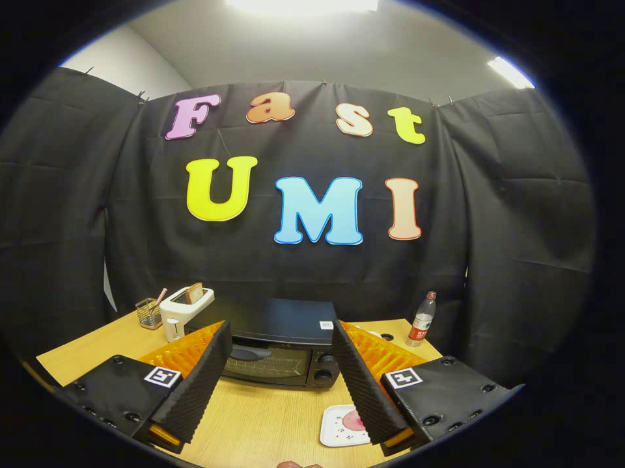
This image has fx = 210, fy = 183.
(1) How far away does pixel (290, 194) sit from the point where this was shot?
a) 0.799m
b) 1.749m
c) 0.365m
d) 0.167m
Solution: a
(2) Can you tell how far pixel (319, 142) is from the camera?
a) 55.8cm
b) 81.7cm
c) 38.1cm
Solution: b
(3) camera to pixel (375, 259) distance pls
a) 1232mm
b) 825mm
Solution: b
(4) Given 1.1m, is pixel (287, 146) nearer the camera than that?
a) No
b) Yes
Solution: b
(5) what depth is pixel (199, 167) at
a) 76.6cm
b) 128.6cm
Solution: a
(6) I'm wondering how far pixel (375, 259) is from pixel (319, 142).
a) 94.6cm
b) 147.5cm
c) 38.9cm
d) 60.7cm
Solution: d
